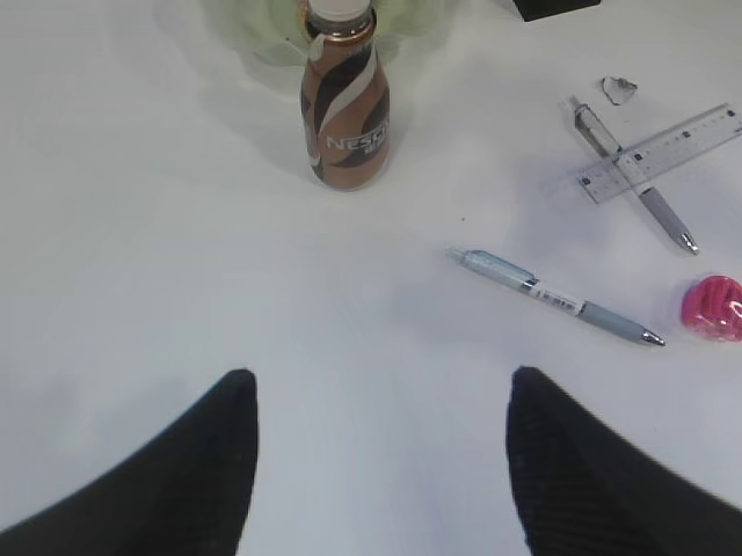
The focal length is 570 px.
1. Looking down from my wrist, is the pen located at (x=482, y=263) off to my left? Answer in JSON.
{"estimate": false}
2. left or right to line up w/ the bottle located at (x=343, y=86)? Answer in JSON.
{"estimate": "left"}
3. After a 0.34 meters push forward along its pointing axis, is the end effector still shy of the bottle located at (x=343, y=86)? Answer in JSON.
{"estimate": false}
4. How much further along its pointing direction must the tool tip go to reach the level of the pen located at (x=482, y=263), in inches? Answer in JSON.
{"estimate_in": 10.1}
